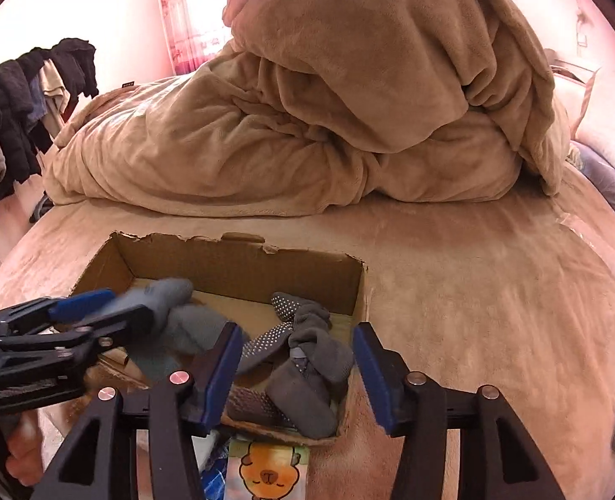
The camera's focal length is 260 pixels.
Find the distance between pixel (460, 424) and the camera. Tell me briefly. Relative to the camera, pixel (460, 424) sits at a depth of 6.0 cm.
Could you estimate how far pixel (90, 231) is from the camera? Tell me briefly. In this image, the depth of pixel (90, 231) is roughly 37.0 cm.
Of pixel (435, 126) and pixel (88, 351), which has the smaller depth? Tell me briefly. Of pixel (435, 126) and pixel (88, 351), the shallower in depth is pixel (88, 351).
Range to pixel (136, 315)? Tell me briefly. In this image, the depth of pixel (136, 315) is roughly 12.7 cm.
